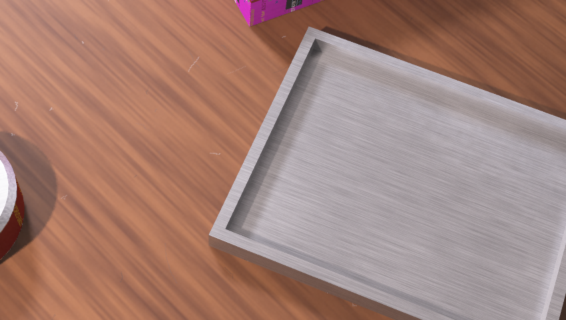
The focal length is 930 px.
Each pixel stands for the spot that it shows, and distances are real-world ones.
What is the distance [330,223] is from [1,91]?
22.9 cm

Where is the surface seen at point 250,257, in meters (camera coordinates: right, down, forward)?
(-0.019, 0.058, 0.554)

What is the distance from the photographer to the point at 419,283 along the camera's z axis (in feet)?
1.830

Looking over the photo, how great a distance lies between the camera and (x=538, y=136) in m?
0.614

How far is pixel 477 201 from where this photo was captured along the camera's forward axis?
1.927ft

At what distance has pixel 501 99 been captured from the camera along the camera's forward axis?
61.0 cm

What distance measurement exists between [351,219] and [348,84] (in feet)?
0.325

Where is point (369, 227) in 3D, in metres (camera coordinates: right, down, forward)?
(0.053, 0.041, 0.573)

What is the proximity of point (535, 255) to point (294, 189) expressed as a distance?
15.3cm

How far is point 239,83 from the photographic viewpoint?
62.0cm

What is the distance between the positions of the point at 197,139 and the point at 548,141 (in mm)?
230

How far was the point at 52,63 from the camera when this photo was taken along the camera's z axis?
617mm

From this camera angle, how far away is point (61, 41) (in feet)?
2.052

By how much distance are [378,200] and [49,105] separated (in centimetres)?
22.0

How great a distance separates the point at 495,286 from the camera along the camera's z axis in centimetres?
56.1

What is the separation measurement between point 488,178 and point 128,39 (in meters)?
0.256

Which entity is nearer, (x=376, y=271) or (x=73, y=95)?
(x=376, y=271)

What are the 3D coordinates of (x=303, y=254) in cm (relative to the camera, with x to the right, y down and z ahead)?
(1.2, 5.7, 56.1)

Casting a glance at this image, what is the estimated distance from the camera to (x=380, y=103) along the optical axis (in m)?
0.617
